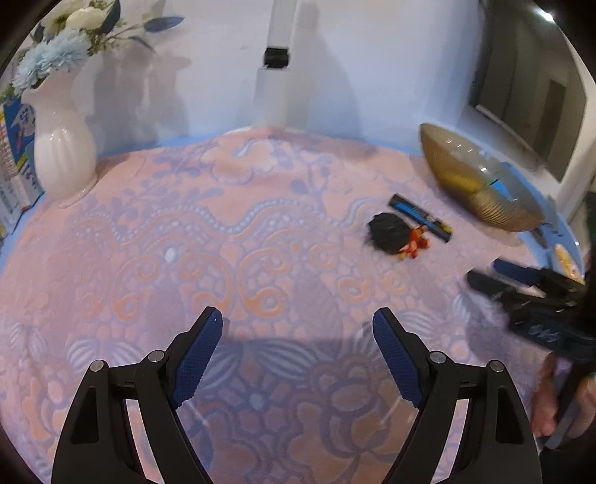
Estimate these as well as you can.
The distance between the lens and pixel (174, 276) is 14.3cm.
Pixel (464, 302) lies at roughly 15.9cm from the camera.
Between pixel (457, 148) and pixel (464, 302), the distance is 32.5cm.
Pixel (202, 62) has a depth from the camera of 24.2cm.
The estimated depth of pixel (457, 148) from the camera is 32.0cm.
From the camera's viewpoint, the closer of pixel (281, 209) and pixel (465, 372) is pixel (465, 372).
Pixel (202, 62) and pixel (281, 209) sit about 28.5cm from each other.
